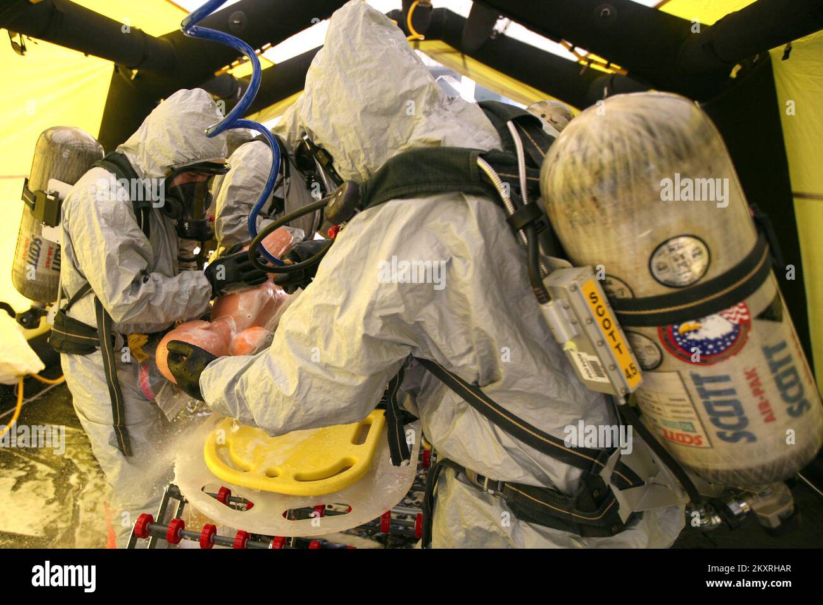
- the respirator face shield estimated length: 0.22 m
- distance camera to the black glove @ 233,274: 1.53 m
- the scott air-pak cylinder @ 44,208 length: 0.53 m
